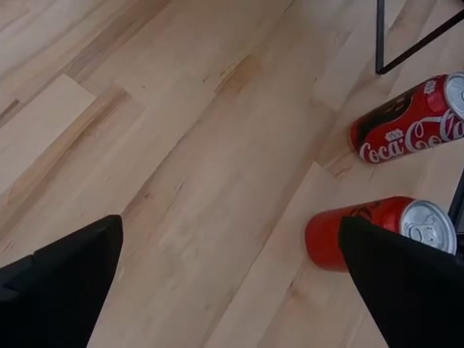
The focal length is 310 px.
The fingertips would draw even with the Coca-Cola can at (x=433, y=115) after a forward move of 195 mm.
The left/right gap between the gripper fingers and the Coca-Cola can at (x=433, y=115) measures 202 mm right.
